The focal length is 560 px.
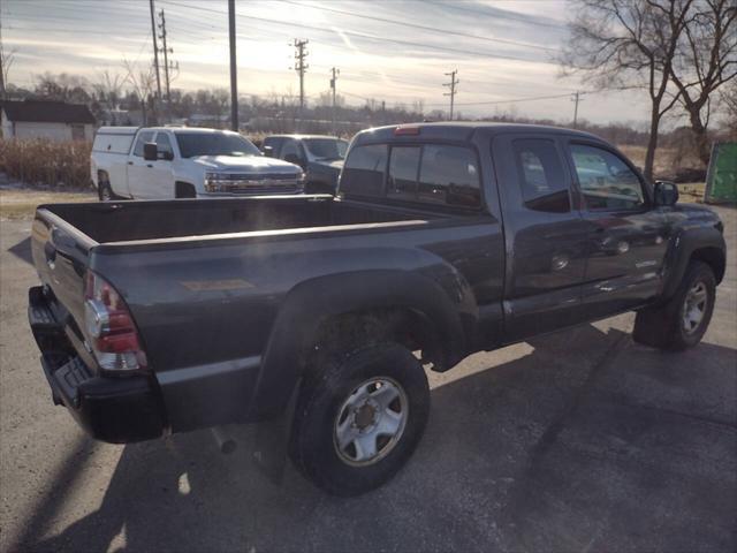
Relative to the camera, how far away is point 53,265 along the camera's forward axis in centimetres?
283

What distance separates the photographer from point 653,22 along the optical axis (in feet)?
86.4

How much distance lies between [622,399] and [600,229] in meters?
1.29

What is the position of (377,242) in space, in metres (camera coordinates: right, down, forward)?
(0.04, -0.17, 2.82)

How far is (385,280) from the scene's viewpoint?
2781mm

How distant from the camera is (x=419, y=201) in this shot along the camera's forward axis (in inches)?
155

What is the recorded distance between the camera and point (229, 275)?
234cm

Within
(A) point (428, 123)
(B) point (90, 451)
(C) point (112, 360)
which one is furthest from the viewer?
(A) point (428, 123)

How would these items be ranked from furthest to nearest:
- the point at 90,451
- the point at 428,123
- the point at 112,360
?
1. the point at 428,123
2. the point at 90,451
3. the point at 112,360

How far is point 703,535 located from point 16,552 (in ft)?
10.4

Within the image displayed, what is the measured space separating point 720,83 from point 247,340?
3168cm

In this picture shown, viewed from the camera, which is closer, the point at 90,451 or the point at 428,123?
the point at 90,451

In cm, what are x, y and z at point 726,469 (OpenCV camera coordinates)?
(209, 113, 327)

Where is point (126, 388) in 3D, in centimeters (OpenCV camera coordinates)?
(-97, 45, 223)

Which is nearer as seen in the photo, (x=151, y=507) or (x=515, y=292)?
(x=151, y=507)

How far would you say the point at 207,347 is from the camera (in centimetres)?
236

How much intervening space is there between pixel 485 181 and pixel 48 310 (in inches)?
105

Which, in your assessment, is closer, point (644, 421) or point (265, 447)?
point (265, 447)

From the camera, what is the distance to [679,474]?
3211 millimetres

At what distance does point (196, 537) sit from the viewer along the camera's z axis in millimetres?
2629

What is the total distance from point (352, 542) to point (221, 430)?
0.82m

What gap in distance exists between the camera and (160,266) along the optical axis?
2.22 m

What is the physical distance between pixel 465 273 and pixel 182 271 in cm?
161
